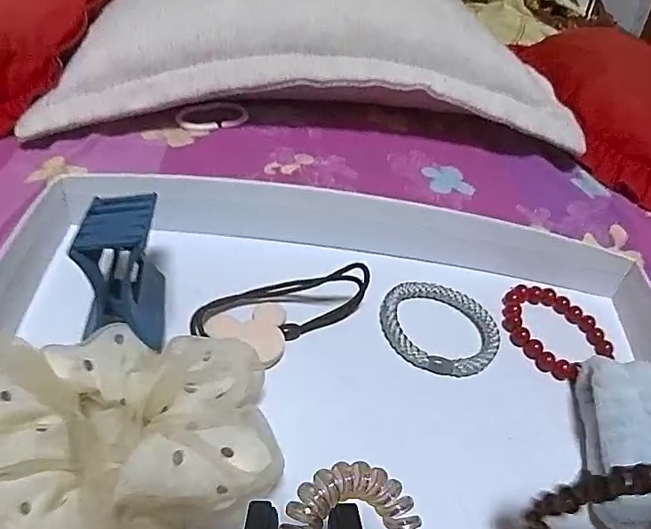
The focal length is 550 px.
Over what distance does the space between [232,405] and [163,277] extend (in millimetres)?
98

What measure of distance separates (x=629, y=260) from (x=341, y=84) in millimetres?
218

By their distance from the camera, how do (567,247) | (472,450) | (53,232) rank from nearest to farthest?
(472,450)
(53,232)
(567,247)

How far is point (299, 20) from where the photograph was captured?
36.3cm

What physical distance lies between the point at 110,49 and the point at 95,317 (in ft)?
0.780

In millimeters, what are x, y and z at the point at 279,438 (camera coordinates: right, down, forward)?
(-18, 68, 205)

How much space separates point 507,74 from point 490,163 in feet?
0.246

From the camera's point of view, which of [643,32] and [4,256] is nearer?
[4,256]

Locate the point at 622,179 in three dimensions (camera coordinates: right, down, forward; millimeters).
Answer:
(256, -87, 427)

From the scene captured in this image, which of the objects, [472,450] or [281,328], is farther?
[281,328]

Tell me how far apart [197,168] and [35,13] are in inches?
8.43

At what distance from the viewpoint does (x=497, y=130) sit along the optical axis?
452 millimetres

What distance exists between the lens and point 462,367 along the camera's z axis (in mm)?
245

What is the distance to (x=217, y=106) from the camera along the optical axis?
40.5 centimetres

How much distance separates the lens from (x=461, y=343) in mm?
260

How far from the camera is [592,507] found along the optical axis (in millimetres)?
199

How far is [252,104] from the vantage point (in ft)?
1.373

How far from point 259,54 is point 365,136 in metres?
0.100

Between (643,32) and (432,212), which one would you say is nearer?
(432,212)

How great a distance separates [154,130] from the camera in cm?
37.4

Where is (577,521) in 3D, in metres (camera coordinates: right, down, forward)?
(0.110, 0.103, 0.197)

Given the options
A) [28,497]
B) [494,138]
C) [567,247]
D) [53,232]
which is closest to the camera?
[28,497]

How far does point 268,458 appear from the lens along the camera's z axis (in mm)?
169
